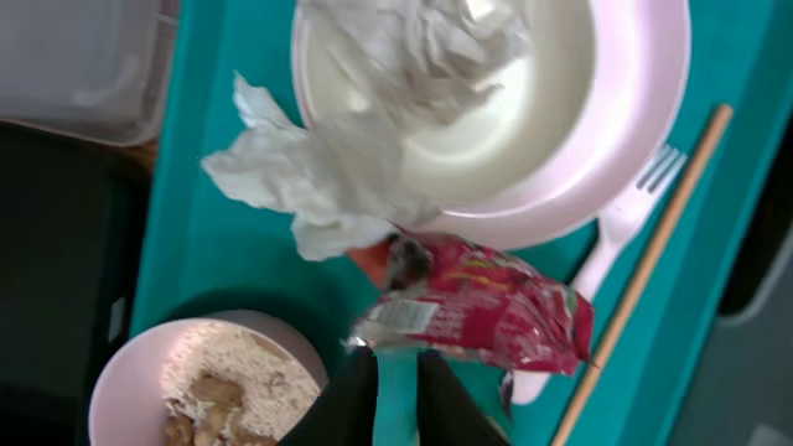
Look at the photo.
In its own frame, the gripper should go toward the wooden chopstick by 6.6 inches right and 1.3 inches up.
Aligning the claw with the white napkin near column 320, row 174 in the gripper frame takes 1.1 inches left and 1.0 inches up.
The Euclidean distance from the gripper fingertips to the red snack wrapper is 2.1 inches.
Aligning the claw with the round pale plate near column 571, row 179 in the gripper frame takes 3.6 inches right and 0.1 inches up.
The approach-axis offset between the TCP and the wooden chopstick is 5.4 inches.
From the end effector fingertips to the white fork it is 6.8 inches.
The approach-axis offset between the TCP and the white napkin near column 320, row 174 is 2.7 inches.
